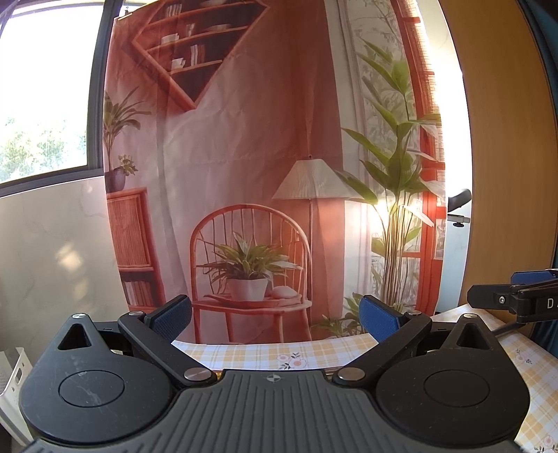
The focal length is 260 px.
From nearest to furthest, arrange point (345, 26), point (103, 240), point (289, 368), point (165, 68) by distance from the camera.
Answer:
point (289, 368) → point (345, 26) → point (165, 68) → point (103, 240)

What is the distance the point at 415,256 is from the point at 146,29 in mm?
1312

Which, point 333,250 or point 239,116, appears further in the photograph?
point 333,250

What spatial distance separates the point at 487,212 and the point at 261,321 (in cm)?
83.4

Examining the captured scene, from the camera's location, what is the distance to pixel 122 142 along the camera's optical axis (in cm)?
77.7

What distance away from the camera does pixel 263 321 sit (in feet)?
2.947

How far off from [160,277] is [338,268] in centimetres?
62.7

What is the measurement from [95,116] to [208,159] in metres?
0.807

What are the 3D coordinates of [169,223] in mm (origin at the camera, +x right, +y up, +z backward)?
(-355, 41, -834)

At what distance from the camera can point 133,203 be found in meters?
0.820

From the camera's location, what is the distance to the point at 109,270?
41.05 inches

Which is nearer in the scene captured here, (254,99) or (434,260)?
(254,99)

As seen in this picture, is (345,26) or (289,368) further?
(345,26)

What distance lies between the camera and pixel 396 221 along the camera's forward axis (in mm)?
791

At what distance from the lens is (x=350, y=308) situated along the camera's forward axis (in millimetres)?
877

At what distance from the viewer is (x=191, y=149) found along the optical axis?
77.6 cm

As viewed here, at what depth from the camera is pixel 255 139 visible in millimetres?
759

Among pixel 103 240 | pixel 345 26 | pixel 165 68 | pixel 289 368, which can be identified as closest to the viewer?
pixel 289 368

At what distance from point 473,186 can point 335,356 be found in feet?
2.041

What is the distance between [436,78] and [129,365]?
1048 millimetres

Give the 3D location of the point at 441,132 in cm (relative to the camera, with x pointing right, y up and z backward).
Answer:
(56.9, 35.5, -71.1)

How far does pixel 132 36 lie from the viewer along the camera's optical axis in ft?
2.236

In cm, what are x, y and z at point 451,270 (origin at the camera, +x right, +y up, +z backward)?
(82.8, -16.3, -102.0)
